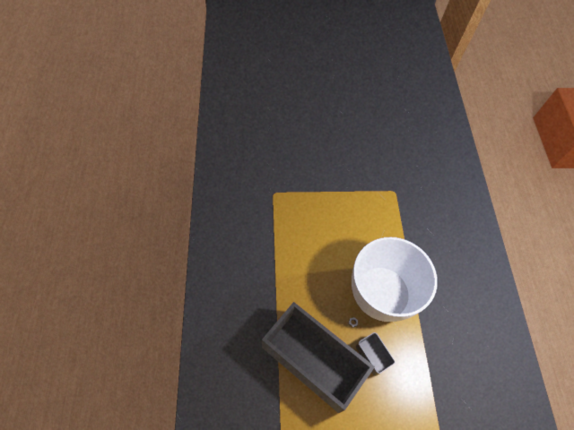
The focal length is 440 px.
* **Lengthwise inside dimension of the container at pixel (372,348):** 7.5 cm
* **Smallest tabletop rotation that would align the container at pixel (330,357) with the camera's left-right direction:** 39°
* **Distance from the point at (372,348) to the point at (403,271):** 19.8 cm
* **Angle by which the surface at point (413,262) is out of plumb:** 9°
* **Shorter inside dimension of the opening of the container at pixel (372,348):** 4.5 cm
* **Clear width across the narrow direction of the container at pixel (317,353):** 9.2 cm
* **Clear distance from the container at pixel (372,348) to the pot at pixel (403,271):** 2.9 cm
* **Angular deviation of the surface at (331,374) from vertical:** 90°
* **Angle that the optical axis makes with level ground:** 62°
